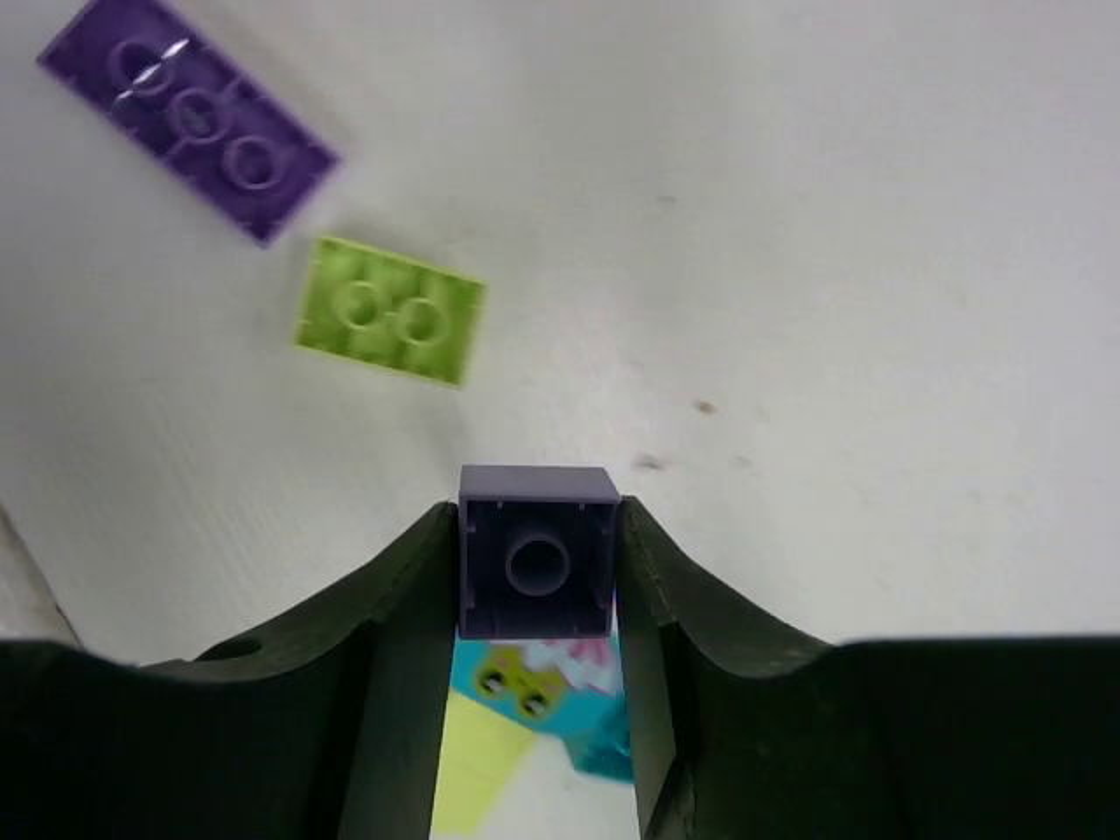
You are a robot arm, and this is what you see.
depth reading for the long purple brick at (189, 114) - 6.6 inches
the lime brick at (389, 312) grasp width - 1.2 inches
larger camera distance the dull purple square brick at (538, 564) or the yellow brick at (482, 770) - the yellow brick
